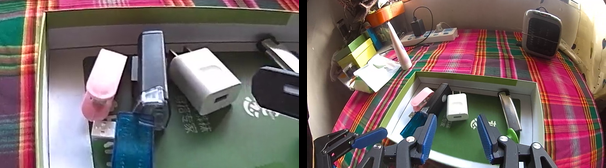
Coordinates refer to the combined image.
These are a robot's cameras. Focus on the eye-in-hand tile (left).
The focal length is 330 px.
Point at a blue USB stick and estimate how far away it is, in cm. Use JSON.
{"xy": [131, 157], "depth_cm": 17.1}
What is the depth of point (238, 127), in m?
0.215
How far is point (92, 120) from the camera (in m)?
0.195
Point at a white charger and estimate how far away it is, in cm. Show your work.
Position in the image: (204, 79)
Opposite edges: (181, 54), (227, 106)
Span in pixels = √((227 − 181)² + (106 − 54)²) = 69 px
Real span ≈ 4.7 cm
Distance from the camera = focal length × real span ÷ span in pixels = 330 × 4.7 ÷ 69 = 22.5 cm
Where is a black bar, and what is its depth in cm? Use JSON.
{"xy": [152, 67], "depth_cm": 20.2}
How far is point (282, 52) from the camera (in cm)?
25.9
